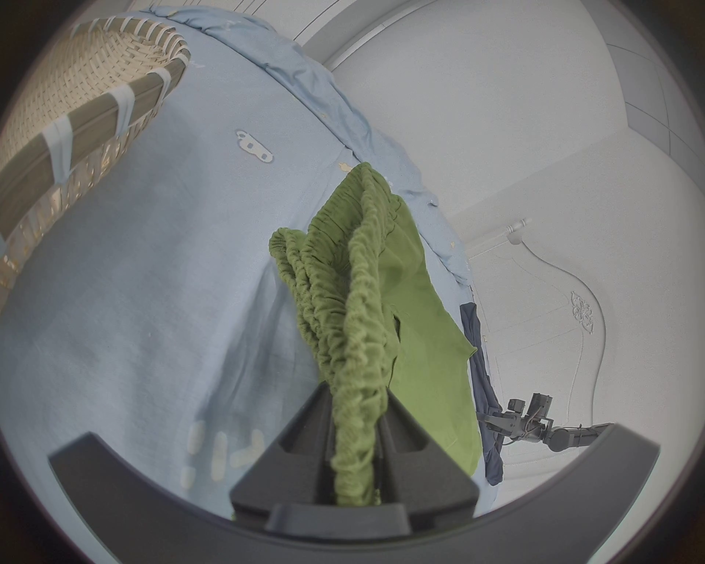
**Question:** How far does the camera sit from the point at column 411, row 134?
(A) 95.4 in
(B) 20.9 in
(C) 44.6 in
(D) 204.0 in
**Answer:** (C)

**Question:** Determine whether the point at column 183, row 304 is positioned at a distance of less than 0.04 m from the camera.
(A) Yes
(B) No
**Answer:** (B)

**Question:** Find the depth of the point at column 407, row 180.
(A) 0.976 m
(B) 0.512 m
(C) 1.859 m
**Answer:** (B)

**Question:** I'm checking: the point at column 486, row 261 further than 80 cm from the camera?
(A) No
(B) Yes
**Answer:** (B)

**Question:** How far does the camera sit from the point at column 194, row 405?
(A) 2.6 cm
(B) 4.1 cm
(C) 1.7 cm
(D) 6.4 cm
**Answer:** (D)

